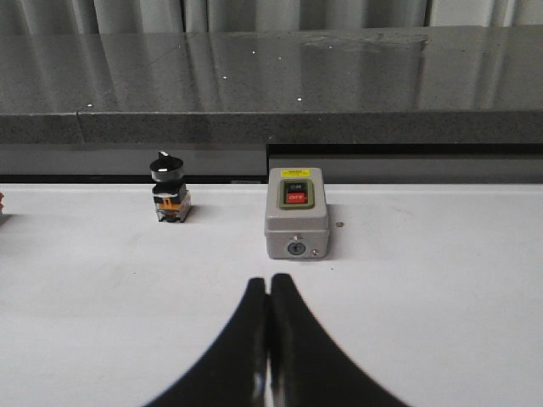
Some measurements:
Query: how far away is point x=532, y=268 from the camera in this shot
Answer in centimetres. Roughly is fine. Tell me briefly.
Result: Roughly 37 cm.
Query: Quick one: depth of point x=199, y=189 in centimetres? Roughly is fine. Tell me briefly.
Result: I'd say 52 cm.
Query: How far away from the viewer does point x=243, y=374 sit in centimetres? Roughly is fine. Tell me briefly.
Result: 7 cm.
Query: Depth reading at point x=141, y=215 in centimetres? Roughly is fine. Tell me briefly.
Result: Estimated at 47 cm.
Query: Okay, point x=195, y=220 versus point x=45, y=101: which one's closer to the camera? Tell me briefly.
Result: Point x=195, y=220 is closest.
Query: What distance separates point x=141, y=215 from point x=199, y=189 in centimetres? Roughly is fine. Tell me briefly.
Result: Close to 8 cm.
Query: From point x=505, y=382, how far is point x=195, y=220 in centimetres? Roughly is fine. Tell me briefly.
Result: It's about 31 cm.
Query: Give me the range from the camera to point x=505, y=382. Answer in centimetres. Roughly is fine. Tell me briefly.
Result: I'd estimate 27 cm.
